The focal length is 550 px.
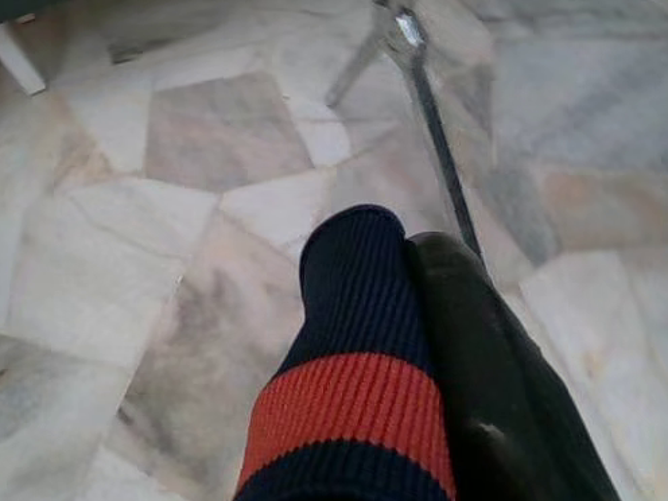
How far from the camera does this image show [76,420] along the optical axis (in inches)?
28.61

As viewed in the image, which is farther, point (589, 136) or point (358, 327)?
point (589, 136)

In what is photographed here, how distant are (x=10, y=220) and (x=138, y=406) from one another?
0.414m

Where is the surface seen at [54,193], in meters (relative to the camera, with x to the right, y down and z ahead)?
(-0.478, -0.098, 0.905)

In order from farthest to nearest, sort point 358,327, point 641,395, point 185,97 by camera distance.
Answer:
point 185,97 > point 641,395 > point 358,327

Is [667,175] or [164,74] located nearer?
[667,175]

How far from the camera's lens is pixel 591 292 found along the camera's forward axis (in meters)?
0.760

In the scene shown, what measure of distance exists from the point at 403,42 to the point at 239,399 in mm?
487

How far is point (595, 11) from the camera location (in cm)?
97.8

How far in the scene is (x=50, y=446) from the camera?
2.340 ft

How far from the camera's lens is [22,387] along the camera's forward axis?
0.756 m

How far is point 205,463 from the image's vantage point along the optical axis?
68.8 cm

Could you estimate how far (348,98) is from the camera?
94.0cm

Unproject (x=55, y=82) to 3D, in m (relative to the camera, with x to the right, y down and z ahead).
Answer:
(-0.546, -0.329, 1.028)

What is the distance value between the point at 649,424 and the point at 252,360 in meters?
0.497

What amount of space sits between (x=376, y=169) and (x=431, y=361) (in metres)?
0.821

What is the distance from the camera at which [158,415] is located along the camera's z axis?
721mm

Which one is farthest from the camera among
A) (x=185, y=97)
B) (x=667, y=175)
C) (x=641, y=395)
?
(x=185, y=97)

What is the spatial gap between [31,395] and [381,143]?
0.644m

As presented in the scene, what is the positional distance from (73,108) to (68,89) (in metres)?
0.056

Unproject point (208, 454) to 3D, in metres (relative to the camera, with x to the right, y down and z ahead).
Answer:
(-0.160, 0.258, 0.694)

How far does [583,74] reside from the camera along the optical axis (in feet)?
3.011

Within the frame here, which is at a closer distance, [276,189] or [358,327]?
[358,327]
